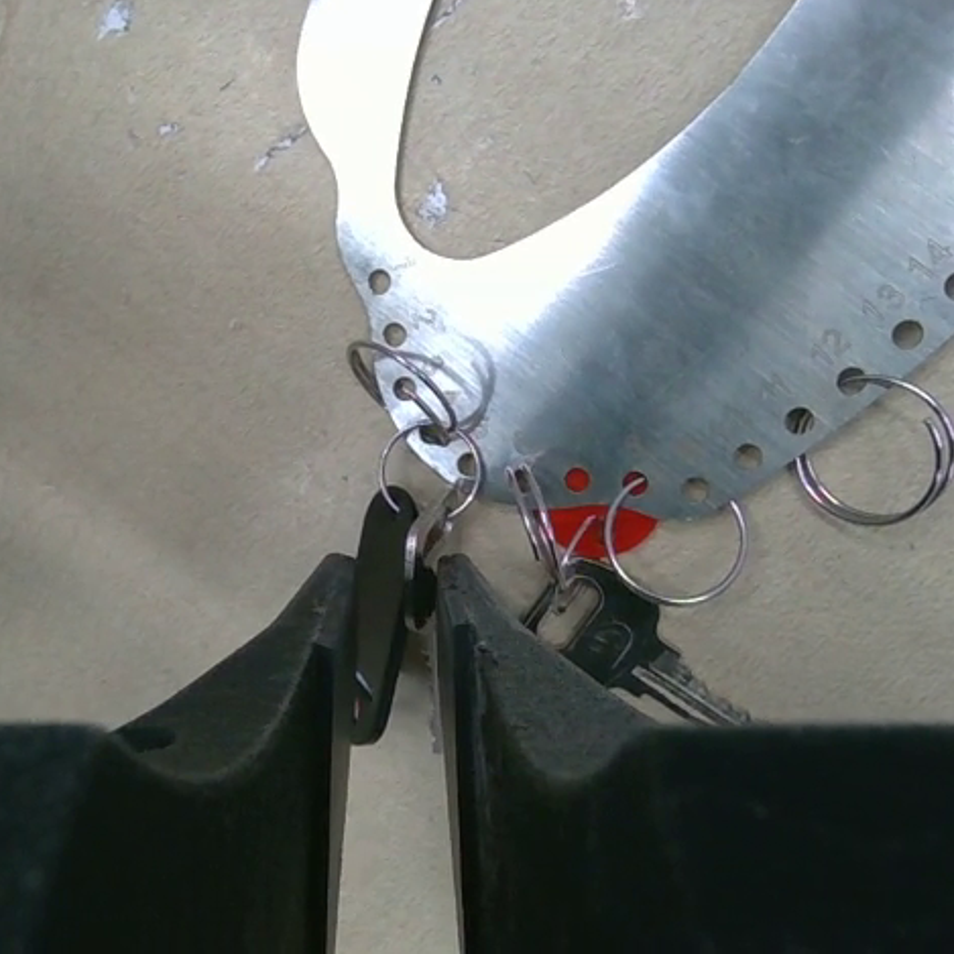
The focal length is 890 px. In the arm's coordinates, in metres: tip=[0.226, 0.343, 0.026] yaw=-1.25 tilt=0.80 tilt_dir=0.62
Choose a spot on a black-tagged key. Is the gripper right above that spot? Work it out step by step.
Black-tagged key: pixel (385, 592)
Going straight down, the gripper lands at: (408, 561)
Error right in the image: about -0.003 m
Error up in the image: about -0.006 m
Image right, in the arm's axes = (cos(yaw), sin(yaw)) = (cos(-1.25), sin(-1.25)) = (0.315, -0.949)
Image up, in the arm's axes = (-sin(yaw), cos(yaw)) = (0.949, 0.315)
Move = error right * image right + error up * image up = -0.003 * (0.315, -0.949) + (-0.006) * (0.949, 0.315) = (-0.007, 0.001) m
New position = tip + move = (0.226, 0.343) + (-0.007, 0.001) = (0.219, 0.344) m
Distance to move = sqrt((-0.007)^2 + 0.001^2) = 0.007 m
Lined up (within 0.02 m)? 0.007 < 0.02, so yes
